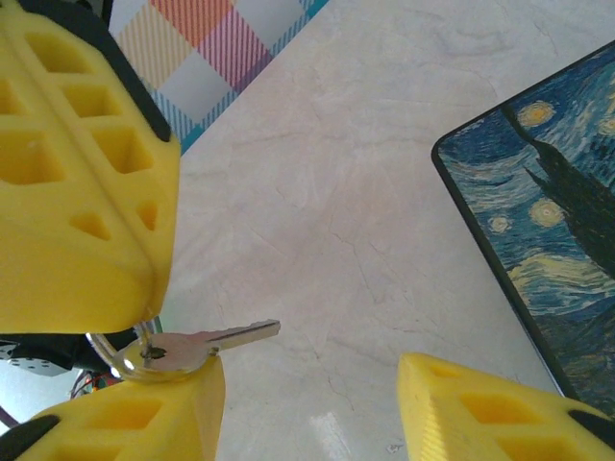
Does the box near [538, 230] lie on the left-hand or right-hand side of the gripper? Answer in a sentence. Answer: With respect to the fingers, the box near [538, 230] is located on the right.
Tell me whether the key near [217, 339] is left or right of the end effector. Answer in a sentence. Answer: The key near [217, 339] lies to the gripper's left.
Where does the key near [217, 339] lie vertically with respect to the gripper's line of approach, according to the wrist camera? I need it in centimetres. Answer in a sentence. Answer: The up/down offset of the key near [217, 339] from the tool axis, in the end effector's frame, is 0.9cm up.
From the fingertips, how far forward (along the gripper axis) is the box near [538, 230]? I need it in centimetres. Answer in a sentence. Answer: Depth-wise, along the approach, the box near [538, 230] lies in front of the fingers by 9.7cm.
